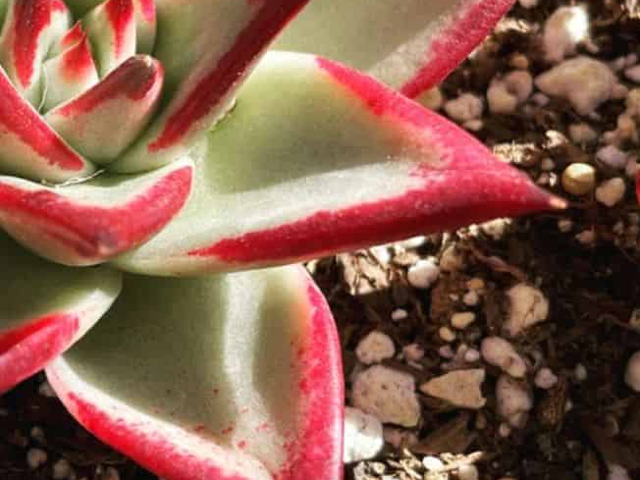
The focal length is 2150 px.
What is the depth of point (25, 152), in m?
0.196
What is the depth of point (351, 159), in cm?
19.6
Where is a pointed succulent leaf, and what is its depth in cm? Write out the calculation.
Location: (328, 176)
Edges: (116, 260), (558, 200)
Apparent size = √((558 − 116)² + (260 − 200)²) = 446 px
Actual size ≈ 4.1 cm
Depth = focal length × actual size / apparent size = 2150 × 4.1 / 446 = 19.8 cm
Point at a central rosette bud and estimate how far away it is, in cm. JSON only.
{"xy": [67, 56], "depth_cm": 20.1}
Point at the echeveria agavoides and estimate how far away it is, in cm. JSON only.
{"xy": [84, 77], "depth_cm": 20.2}
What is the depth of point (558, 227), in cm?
23.9
